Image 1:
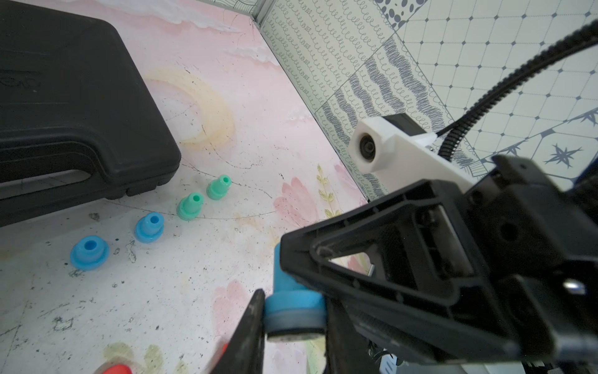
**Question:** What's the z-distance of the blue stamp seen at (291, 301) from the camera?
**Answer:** 81 millimetres.

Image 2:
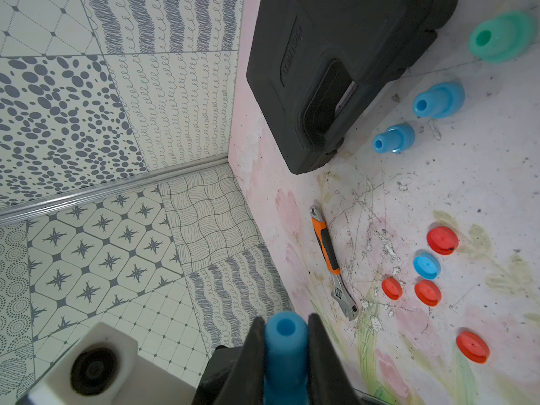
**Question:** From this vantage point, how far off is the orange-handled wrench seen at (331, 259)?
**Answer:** 398 millimetres.

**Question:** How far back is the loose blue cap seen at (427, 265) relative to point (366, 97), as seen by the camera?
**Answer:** 34 millimetres.

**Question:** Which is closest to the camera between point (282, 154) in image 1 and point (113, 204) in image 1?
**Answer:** Point (113, 204) in image 1.

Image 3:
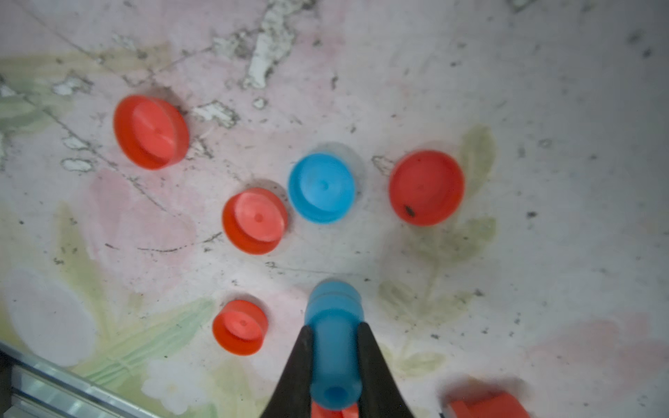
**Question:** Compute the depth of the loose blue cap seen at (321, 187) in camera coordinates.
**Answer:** 95 millimetres.

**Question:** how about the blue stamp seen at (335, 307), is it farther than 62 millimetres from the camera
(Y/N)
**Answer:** Y.

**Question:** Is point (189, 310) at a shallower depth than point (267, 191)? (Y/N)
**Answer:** N.

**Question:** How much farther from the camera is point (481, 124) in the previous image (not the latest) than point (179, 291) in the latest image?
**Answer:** 46 millimetres.

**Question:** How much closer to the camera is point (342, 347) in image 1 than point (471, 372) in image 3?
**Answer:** 51 millimetres.

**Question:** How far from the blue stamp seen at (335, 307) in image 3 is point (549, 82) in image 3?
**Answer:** 105 millimetres.

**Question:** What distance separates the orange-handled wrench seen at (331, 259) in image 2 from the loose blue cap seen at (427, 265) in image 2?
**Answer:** 170 millimetres.

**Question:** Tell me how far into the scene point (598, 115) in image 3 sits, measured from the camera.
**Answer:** 79 millimetres.

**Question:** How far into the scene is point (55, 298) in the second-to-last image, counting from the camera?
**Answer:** 608 millimetres.

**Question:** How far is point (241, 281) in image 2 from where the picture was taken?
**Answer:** 724 millimetres.

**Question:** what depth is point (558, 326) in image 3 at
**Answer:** 104 millimetres.

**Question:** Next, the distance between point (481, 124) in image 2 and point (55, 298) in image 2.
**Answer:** 879 millimetres.

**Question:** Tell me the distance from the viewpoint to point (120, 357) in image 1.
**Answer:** 188 millimetres.

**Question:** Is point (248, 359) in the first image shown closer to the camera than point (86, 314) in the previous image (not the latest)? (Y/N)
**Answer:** Y.

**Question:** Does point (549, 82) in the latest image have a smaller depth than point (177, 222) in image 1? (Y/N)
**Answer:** Y.

